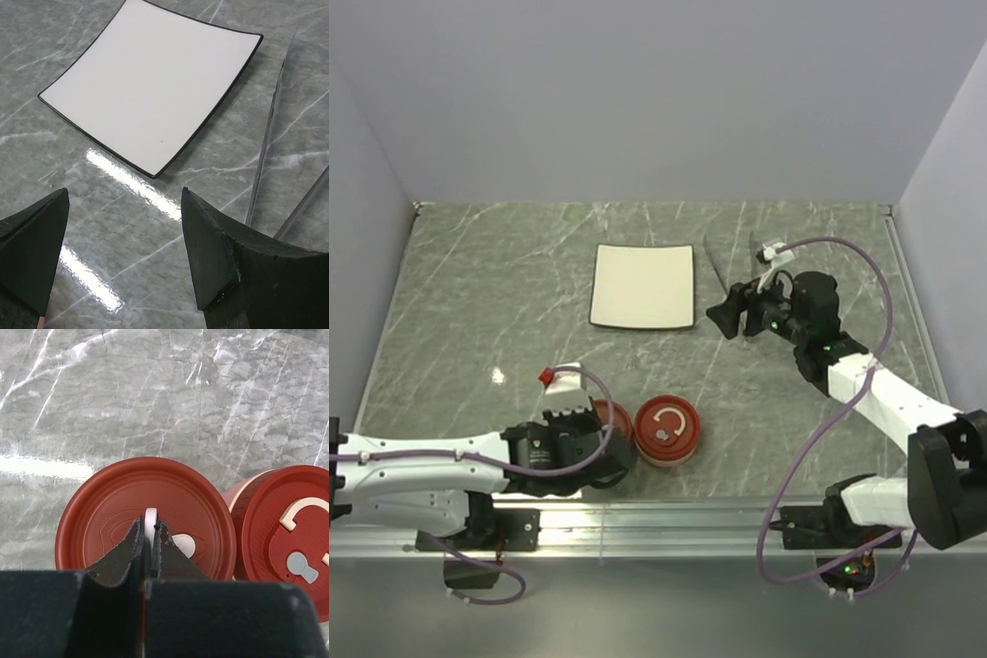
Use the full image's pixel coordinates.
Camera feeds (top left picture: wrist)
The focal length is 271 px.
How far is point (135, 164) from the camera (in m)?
0.30
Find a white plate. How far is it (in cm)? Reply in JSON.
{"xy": [154, 90], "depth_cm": 34.1}
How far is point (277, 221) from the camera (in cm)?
26.3
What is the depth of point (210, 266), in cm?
9.0
